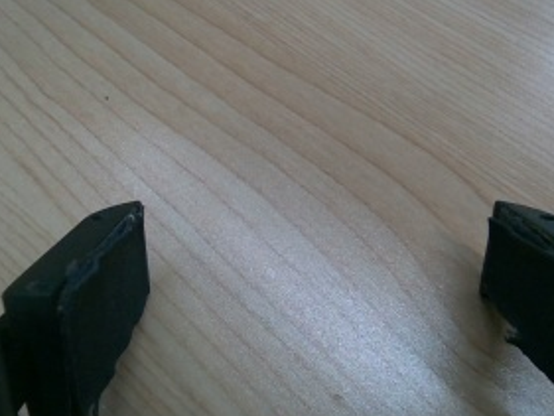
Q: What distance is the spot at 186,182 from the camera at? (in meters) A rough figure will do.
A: 0.12
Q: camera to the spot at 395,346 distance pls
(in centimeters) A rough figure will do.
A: 10
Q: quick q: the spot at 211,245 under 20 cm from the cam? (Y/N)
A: Y
